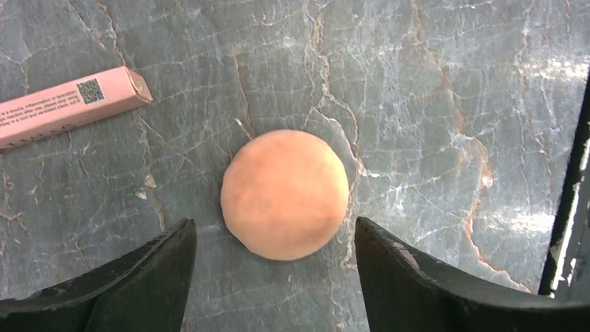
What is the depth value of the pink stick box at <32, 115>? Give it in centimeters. roughly 13.1 centimeters
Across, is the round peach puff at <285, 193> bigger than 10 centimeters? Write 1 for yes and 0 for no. 0
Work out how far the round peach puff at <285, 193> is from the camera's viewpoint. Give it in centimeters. roughly 15.3 centimeters
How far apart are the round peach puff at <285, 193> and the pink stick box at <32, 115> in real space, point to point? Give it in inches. roughly 4.1 inches
